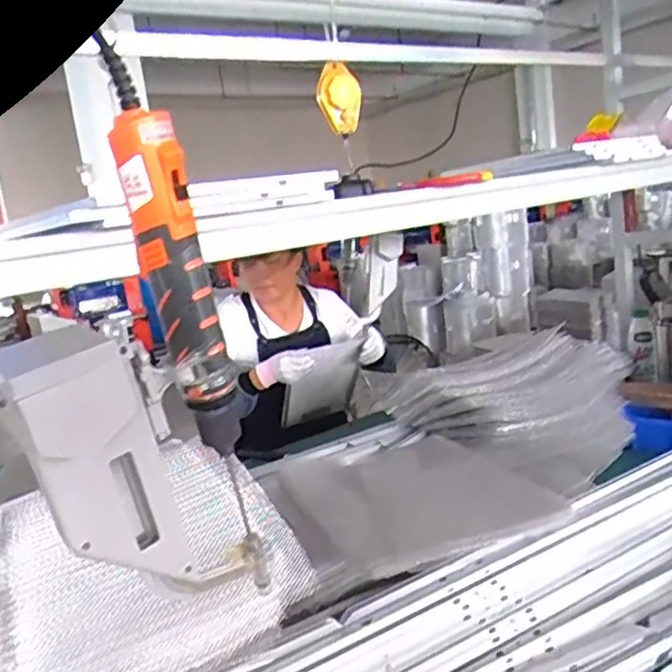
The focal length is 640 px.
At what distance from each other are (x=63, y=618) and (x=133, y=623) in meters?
0.06

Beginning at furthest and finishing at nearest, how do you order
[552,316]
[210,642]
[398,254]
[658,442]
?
1. [552,316]
2. [398,254]
3. [658,442]
4. [210,642]

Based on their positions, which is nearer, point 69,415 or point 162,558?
point 69,415

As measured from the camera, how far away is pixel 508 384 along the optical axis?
3.563 feet

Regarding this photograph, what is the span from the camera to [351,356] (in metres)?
1.55

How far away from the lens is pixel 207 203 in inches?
25.57

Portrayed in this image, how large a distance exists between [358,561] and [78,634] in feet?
0.92

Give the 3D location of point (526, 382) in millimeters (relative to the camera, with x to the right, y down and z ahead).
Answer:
(328, 80, 1108)

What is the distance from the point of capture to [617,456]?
1.15 metres

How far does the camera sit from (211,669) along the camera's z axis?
57.8cm

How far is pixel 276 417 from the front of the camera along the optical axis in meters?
1.76

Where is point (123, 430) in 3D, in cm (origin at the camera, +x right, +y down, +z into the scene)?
(-12.1, 5.4, 36.6)

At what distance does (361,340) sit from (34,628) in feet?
3.43

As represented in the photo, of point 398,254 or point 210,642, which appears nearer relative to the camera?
point 210,642

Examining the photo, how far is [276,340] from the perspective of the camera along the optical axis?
1.66m

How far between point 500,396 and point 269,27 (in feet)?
2.73

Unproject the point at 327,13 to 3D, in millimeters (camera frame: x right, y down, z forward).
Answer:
(-16, -599, 1195)

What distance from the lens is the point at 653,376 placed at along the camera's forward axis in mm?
1375

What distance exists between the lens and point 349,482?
82.9cm

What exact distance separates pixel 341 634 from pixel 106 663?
0.757 feet

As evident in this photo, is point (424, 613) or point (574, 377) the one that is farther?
point (574, 377)

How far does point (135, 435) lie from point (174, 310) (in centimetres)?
7.6

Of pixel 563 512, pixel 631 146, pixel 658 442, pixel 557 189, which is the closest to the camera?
pixel 563 512
